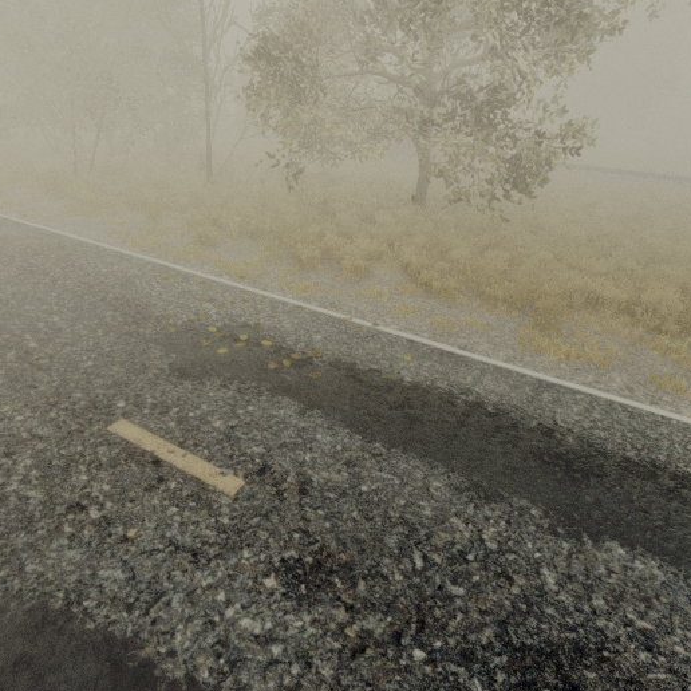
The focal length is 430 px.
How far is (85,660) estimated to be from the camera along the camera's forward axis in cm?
247

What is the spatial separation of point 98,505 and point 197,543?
2.90ft

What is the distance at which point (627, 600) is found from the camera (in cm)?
303

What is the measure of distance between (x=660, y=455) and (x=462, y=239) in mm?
7908

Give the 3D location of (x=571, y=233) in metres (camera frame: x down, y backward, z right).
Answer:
(-3.23, -12.25, 6.47)

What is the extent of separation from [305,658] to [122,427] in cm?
262

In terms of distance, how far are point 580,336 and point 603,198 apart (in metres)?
15.3

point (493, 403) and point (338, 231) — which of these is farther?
point (338, 231)

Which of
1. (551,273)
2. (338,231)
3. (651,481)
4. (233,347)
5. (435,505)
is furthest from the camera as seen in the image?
(338,231)

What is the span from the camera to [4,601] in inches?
106

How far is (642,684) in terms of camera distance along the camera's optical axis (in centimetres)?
259

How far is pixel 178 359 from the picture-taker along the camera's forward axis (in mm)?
5170

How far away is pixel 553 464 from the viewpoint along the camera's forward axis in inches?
164

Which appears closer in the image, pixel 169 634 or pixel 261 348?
pixel 169 634

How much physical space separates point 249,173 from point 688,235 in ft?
52.8

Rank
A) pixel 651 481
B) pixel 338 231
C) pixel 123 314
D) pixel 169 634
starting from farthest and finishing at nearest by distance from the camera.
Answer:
pixel 338 231, pixel 123 314, pixel 651 481, pixel 169 634

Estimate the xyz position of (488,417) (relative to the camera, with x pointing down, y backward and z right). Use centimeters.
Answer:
(78, -475, 157)

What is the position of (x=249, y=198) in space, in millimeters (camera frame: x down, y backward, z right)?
(-4524, -13003, -2948)

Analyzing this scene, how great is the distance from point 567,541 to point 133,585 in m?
3.17

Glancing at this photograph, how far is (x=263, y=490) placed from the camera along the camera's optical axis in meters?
3.57

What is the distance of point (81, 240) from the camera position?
8.97 meters

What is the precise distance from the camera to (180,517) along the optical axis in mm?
3298
